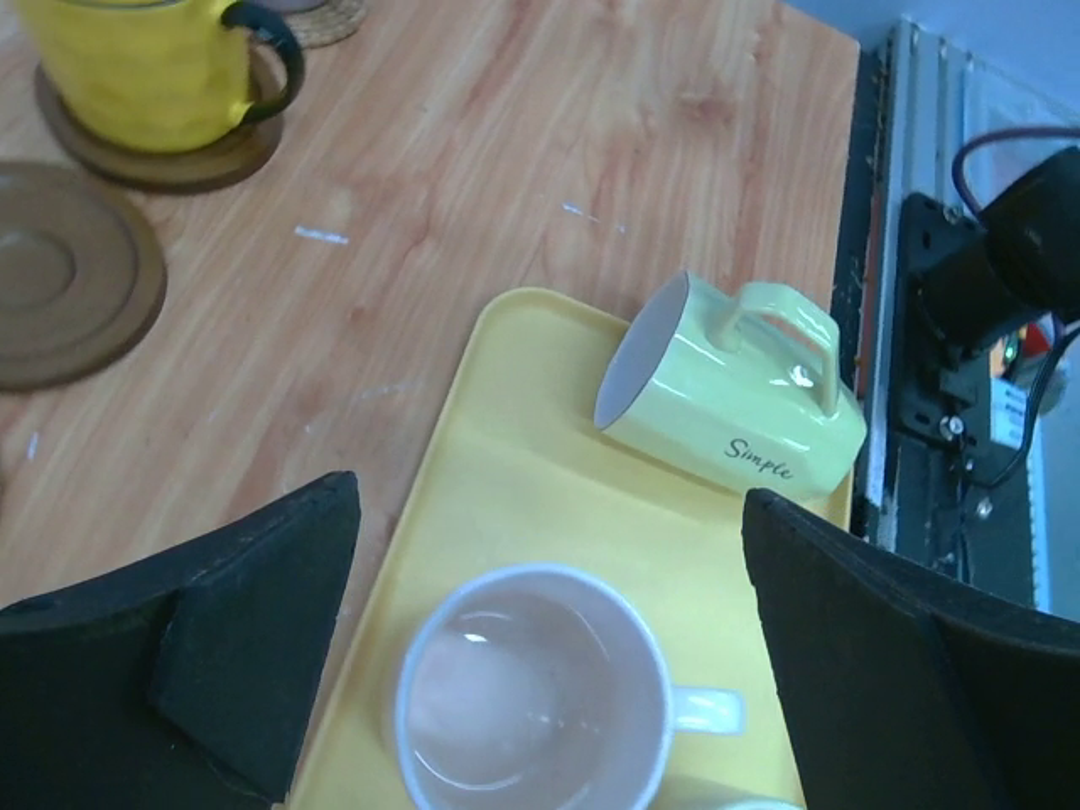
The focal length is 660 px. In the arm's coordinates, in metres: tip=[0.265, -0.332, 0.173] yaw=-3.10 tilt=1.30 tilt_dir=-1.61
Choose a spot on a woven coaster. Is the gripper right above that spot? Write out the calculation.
Woven coaster: at (321, 26)
Going straight down, the gripper lands at: (457, 591)
Offset right in the image ≈ -0.106 m
Offset up in the image ≈ 0.310 m
Image right, in the arm's axes = (cos(yaw), sin(yaw)) = (cos(-3.10), sin(-3.10)) = (-0.999, -0.042)
Image up, in the arm's axes = (-sin(yaw), cos(yaw)) = (0.042, -0.999)
Move = offset right × image right + offset up × image up = -0.106 × (-0.999, -0.042) + 0.310 × (0.042, -0.999) = (0.119, -0.305) m
New position = tip + move = (0.265, -0.332) + (0.119, -0.305) = (0.384, -0.637) m
Length of the move = √(0.119² + (-0.305)²) = 0.327 m
Lined up (within 0.02 m)? 0.327 ≥ 0.02, so no
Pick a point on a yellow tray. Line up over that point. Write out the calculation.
Yellow tray: at (518, 481)
Going straight down, the gripper lands at: (457, 591)
Offset right in the image ≈ 0.025 m
Offset up in the image ≈ 0.053 m
Image right, in the arm's axes = (cos(yaw), sin(yaw)) = (cos(-3.10), sin(-3.10)) = (-0.999, -0.042)
Image up, in the arm's axes = (-sin(yaw), cos(yaw)) = (0.042, -0.999)
Move = offset right × image right + offset up × image up = 0.025 × (-0.999, -0.042) + 0.053 × (0.042, -0.999) = (-0.023, -0.054) m
New position = tip + move = (0.265, -0.332) + (-0.023, -0.054) = (0.242, -0.386) m
Length of the move = √((-0.023)² + (-0.054)²) = 0.059 m
Lined up before the move (within 0.02 m)? 0.059 ≥ 0.02, so no
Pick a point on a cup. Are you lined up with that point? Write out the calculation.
Cup: at (152, 75)
Going straight down, the gripper lands at: (457, 591)
Offset right in the image ≈ -0.151 m
Offset up in the image ≈ 0.190 m
Image right, in the arm's axes = (cos(yaw), sin(yaw)) = (cos(-3.10), sin(-3.10)) = (-0.999, -0.042)
Image up, in the arm's axes = (-sin(yaw), cos(yaw)) = (0.042, -0.999)
Move = offset right × image right + offset up × image up = -0.151 × (-0.999, -0.042) + 0.190 × (0.042, -0.999) = (0.159, -0.183) m
New position = tip + move = (0.265, -0.332) + (0.159, -0.183) = (0.424, -0.515) m
Length of the move = √(0.159² + (-0.183)²) = 0.242 m
Lined up (within 0.02 m)? 0.242 ≥ 0.02, so no
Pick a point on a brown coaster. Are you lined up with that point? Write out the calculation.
Brown coaster: at (80, 252)
Going straight down, the gripper lands at: (457, 591)
Offset right in the image ≈ -0.181 m
Offset up in the image ≈ 0.133 m
Image right, in the arm's axes = (cos(yaw), sin(yaw)) = (cos(-3.10), sin(-3.10)) = (-0.999, -0.042)
Image up, in the arm's axes = (-sin(yaw), cos(yaw)) = (0.042, -0.999)
Move = offset right × image right + offset up × image up = -0.181 × (-0.999, -0.042) + 0.133 × (0.042, -0.999) = (0.186, -0.125) m
New position = tip + move = (0.265, -0.332) + (0.186, -0.125) = (0.451, -0.457) m
Length of the move = √(0.186² + (-0.125)²) = 0.224 m
Lined up (within 0.02 m)? 0.224 ≥ 0.02, so no
